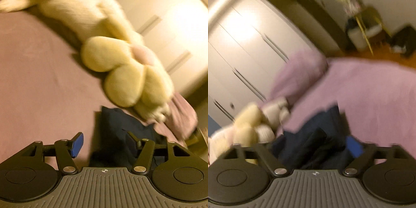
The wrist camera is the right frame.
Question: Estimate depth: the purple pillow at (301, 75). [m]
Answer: It's about 0.692 metres away.

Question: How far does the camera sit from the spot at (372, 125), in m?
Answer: Depth: 0.238 metres.

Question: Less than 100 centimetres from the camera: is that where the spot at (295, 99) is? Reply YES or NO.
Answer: YES

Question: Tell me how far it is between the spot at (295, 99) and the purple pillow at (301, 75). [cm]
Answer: Just about 15.3 centimetres.

